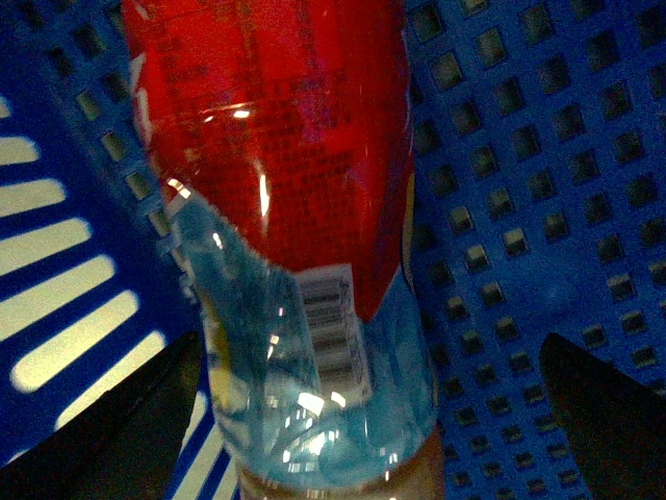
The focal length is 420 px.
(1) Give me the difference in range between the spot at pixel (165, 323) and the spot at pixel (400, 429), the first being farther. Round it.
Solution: That's about 4 centimetres.
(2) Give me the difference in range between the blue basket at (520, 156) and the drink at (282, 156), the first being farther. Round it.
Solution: That's about 5 centimetres.
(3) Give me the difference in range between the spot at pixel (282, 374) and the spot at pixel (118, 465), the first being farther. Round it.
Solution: That's about 2 centimetres.
